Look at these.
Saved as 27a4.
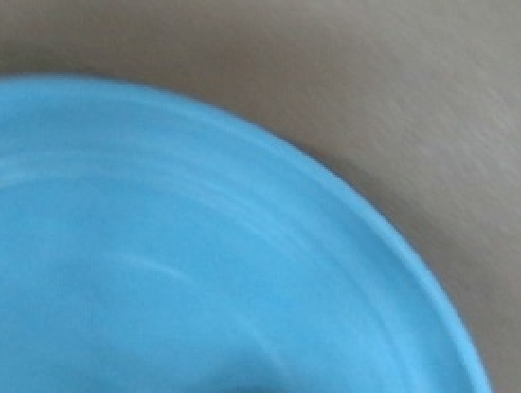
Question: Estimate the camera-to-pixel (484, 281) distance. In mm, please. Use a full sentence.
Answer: Looking through the camera, pixel (484, 281) is about 176 millimeters away.

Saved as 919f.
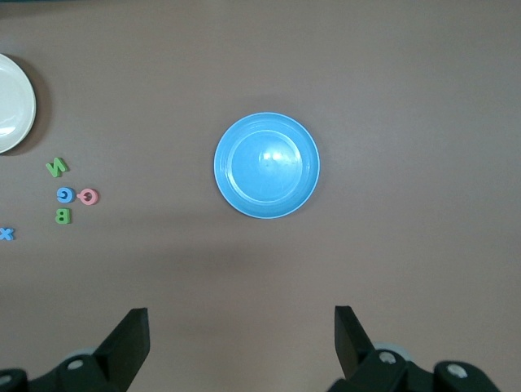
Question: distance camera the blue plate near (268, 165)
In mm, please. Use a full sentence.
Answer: Measured from the camera, the blue plate near (268, 165) is 608 millimeters away.

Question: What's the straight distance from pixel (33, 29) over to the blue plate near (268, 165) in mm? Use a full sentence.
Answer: Measured in 3D, the distance from pixel (33, 29) to the blue plate near (268, 165) is 531 millimeters.

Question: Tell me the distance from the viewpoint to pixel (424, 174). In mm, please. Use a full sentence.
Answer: Pixel (424, 174) has a depth from the camera of 603 millimeters.

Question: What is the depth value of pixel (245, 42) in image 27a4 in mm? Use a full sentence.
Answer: Pixel (245, 42) in image 27a4 lies at roughly 170 millimeters from the camera.

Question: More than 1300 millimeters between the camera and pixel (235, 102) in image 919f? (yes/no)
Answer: No.

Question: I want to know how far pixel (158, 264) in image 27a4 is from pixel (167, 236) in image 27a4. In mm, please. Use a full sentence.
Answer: The real-world distance between pixel (158, 264) in image 27a4 and pixel (167, 236) in image 27a4 is approximately 7 millimeters.

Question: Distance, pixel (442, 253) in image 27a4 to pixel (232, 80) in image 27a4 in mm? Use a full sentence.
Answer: The vector from pixel (442, 253) in image 27a4 to pixel (232, 80) in image 27a4 has a length of 63 millimeters.

